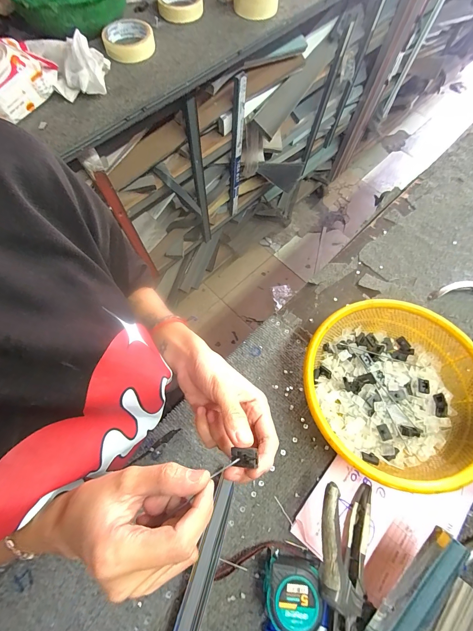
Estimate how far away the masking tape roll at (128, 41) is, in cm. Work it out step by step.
Edges: (102, 41), (155, 41)
Real size ≈ 10.3 cm
Size in the image = 155 - 102 = 53 px
Focal length ≈ 290 px
Depth = focal length * real size / size in the image = 290 * 10.3 / 53 = 56.4 cm
